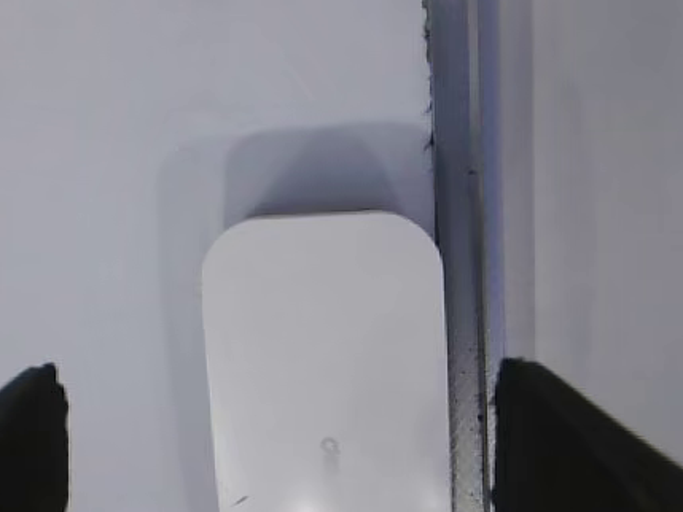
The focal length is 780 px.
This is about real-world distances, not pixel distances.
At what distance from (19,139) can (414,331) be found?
0.123m

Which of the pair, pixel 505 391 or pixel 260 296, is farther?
pixel 260 296

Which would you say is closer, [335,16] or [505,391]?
[505,391]

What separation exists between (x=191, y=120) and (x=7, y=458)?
13.8 centimetres

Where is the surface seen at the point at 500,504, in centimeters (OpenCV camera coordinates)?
(2.3, 3.7, 11.9)

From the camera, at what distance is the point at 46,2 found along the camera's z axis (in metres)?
0.209

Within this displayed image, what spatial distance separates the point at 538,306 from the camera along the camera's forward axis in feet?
0.767

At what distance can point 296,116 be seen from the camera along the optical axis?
216 millimetres

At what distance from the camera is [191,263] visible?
0.226 meters

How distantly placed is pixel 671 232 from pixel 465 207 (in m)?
0.058

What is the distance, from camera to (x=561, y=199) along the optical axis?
22.6 cm

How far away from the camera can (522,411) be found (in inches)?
4.23

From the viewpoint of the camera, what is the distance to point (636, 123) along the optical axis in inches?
8.73

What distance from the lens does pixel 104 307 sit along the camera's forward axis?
229 mm

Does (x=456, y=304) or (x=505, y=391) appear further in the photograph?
(x=456, y=304)

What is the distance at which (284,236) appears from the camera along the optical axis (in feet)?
0.667

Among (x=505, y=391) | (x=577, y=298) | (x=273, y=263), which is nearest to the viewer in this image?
(x=505, y=391)

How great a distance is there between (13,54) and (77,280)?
6.6 centimetres

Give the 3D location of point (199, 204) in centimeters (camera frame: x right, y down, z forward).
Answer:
(-4.1, -1.5, 22.2)

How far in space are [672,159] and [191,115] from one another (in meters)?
0.134

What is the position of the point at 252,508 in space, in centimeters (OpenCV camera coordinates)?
(-2.5, 7.1, 21.8)

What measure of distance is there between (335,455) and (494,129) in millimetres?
100

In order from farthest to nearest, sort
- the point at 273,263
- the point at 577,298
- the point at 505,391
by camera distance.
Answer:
the point at 577,298
the point at 273,263
the point at 505,391
